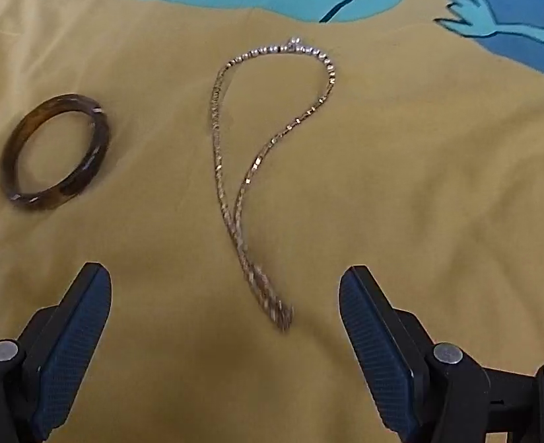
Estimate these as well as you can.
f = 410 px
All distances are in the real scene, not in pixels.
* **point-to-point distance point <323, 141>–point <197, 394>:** 131 mm
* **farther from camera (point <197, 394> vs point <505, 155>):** point <505, 155>
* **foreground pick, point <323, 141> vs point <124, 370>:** point <124, 370>
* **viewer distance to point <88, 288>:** 96 mm
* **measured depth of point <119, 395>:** 148 mm
